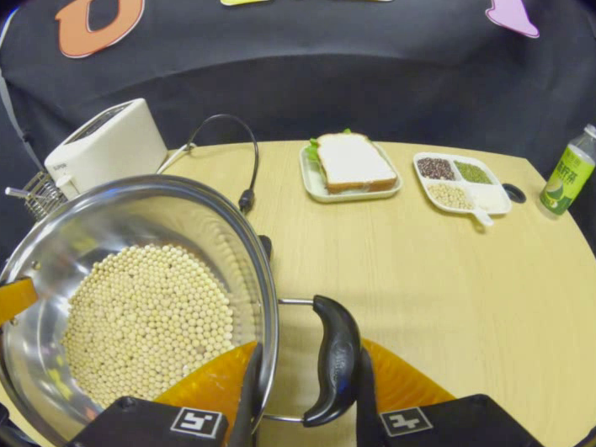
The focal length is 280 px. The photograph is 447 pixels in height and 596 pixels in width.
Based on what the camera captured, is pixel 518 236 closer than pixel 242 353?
No

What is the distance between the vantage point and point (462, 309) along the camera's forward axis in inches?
9.97

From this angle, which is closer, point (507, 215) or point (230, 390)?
point (230, 390)

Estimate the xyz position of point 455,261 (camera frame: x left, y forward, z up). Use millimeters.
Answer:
(-202, 300, -52)

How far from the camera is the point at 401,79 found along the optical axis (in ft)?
1.568

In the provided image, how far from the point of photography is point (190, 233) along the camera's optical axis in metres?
0.216

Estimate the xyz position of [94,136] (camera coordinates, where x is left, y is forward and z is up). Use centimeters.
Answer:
(29.0, 28.7, 14.6)

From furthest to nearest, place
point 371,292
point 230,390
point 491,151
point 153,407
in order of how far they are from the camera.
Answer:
point 491,151 → point 371,292 → point 230,390 → point 153,407

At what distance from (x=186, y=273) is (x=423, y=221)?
1.006 feet

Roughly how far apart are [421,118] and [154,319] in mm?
661

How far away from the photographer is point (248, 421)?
0.217 ft

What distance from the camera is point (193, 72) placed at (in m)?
0.465

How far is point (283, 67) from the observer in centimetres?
47.4

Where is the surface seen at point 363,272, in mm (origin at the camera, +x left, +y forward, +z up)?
(-76, 301, -64)

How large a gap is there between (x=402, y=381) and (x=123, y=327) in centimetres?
22.3

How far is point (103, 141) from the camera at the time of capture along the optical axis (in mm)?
302

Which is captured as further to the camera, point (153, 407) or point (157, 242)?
point (157, 242)

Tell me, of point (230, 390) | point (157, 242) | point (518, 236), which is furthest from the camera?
point (518, 236)

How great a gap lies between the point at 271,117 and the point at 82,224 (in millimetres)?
474

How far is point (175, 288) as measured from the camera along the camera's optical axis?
0.682 feet

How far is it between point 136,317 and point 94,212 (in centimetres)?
11.8

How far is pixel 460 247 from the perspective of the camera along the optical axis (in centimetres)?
31.5

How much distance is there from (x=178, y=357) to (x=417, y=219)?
0.342 meters
